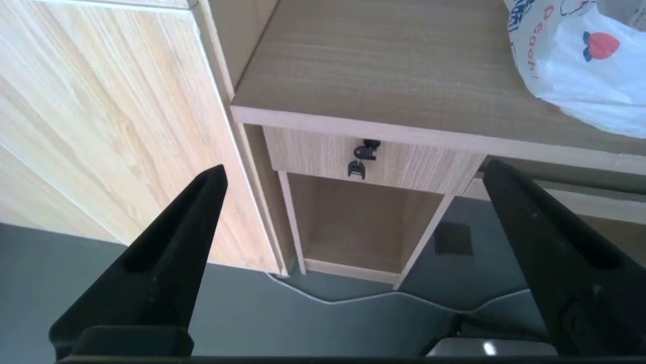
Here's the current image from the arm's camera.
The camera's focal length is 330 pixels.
### Farther one, the spot at pixel (310, 88) or the bag at (575, 61)?
the spot at pixel (310, 88)

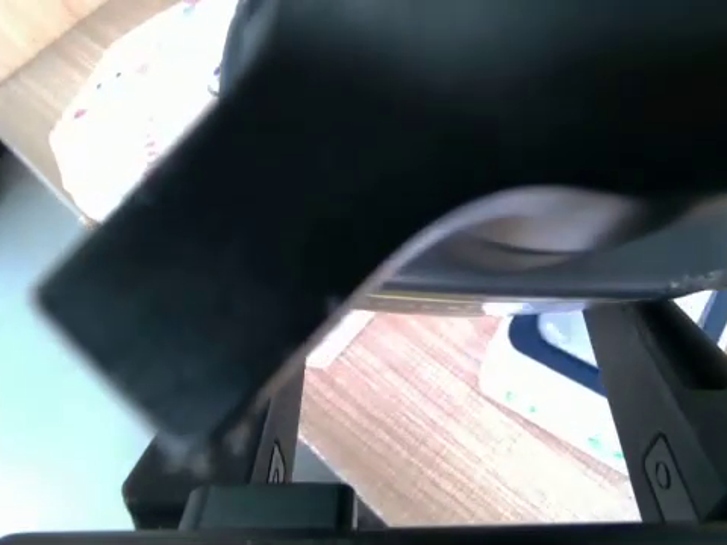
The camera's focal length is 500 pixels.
### Farther one, the spot at pixel (470, 492) or the spot at pixel (715, 445)?
the spot at pixel (470, 492)

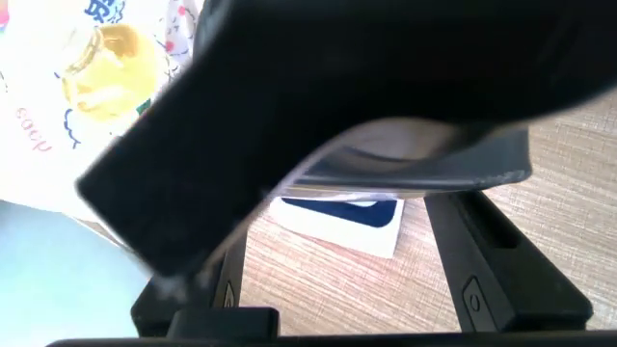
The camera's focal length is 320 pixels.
### Farther one, the spot at pixel (474, 275) or the scanner at (336, 217)?
the scanner at (336, 217)

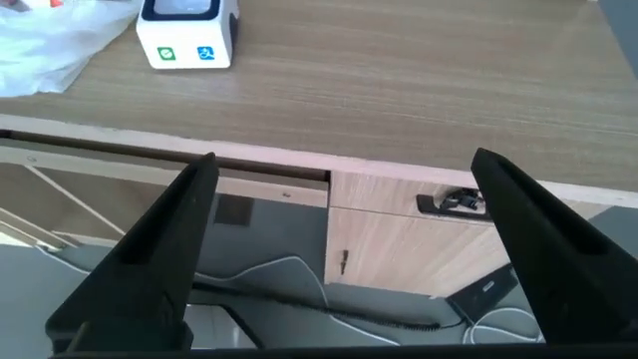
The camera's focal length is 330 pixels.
### Farther one, the spot at pixel (55, 263) or the spot at pixel (158, 264)?
the spot at pixel (55, 263)

